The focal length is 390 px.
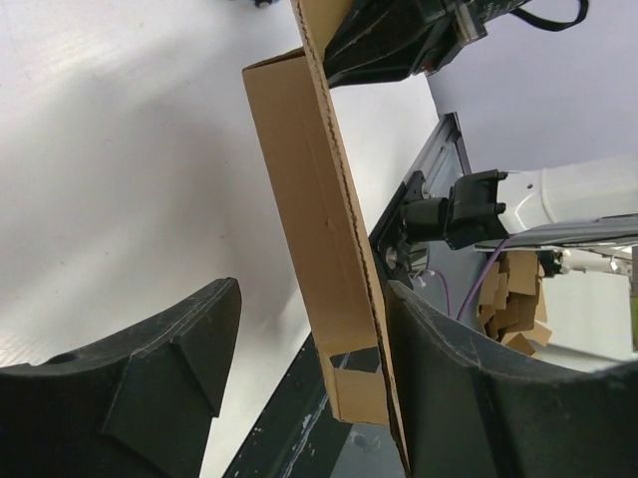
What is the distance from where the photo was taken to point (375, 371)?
488mm

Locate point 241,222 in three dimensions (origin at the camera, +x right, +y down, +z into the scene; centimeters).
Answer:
(-7.1, -1.8, 33.9)

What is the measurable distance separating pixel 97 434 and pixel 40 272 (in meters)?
0.20

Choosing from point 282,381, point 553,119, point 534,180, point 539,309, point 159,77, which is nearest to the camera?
point 159,77

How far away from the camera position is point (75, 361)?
0.225 feet

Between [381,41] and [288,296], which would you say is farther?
[288,296]

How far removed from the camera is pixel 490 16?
0.23 m

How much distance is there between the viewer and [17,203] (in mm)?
213

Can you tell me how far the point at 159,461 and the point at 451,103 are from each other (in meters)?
0.78

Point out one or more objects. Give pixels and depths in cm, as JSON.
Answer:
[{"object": "long cardboard panel", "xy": [309, 229], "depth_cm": 21.6}]

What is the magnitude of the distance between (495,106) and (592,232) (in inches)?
10.93

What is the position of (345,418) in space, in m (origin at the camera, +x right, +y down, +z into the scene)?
(0.015, 0.117, 0.258)

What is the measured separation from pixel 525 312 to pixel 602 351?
194.0 centimetres

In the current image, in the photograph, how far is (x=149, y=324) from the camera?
3.78 inches

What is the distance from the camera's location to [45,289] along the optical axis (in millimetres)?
221

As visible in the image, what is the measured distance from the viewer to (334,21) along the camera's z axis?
23.1 cm

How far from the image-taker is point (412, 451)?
3.97 inches

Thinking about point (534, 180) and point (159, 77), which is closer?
point (159, 77)
